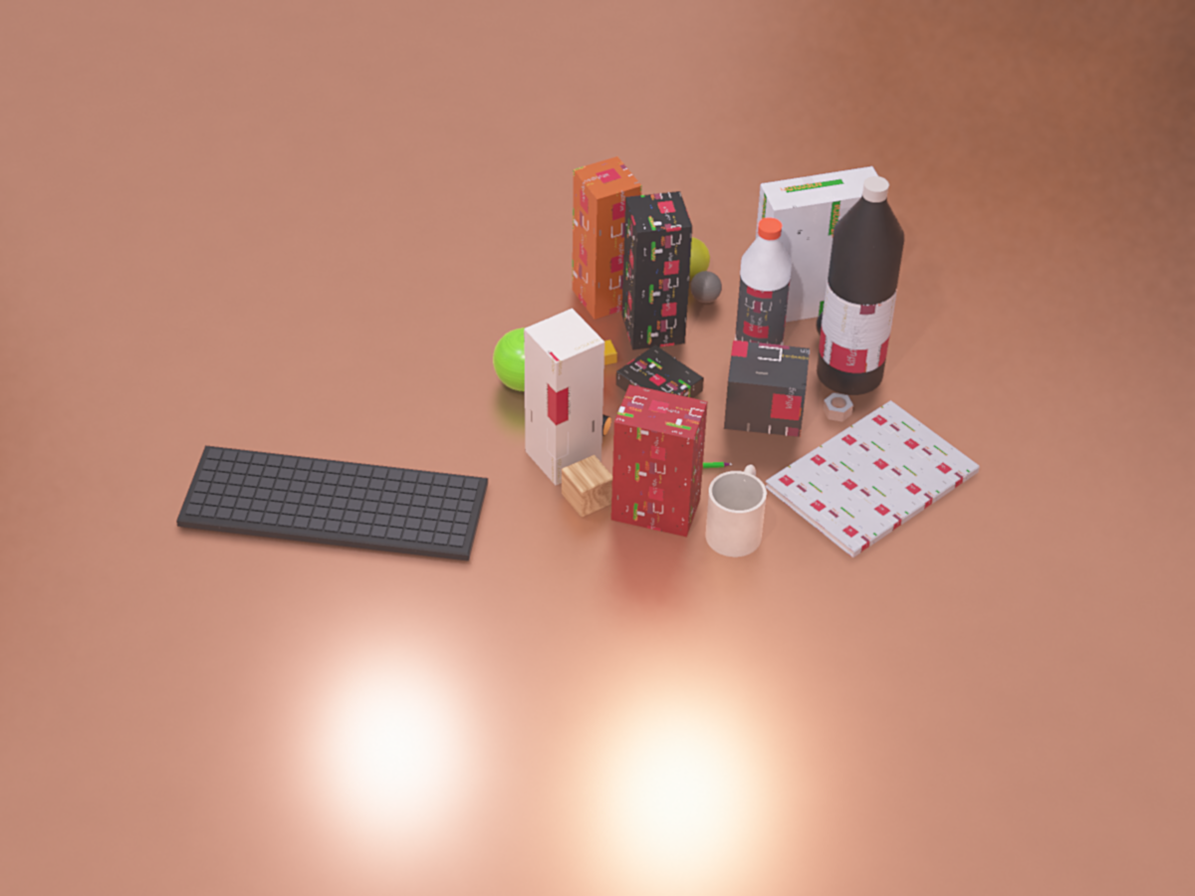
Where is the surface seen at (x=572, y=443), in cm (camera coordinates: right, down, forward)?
(-3.1, -0.5, 259.2)

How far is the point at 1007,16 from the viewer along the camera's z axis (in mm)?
3365

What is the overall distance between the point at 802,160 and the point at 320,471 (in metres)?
0.916

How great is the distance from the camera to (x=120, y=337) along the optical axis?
9.192 ft

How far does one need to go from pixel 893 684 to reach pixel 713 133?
104.1cm

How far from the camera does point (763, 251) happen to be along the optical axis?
2683mm

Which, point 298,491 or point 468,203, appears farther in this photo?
point 468,203

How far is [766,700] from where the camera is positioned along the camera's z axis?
239.7 cm

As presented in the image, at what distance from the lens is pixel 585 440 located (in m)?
2.603

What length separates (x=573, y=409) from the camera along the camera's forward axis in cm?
255.1

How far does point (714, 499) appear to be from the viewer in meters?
2.553

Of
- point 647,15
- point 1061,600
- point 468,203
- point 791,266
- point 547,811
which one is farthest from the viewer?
point 647,15

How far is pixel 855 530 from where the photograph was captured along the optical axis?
8.425ft

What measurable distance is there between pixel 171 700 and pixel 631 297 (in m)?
0.801

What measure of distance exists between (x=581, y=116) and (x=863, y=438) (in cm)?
77.0

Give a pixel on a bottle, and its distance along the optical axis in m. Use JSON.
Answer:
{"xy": [764, 287], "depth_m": 2.704}

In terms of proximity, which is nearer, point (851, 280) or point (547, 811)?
point (547, 811)

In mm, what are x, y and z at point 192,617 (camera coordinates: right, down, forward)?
(-470, 197, 2467)
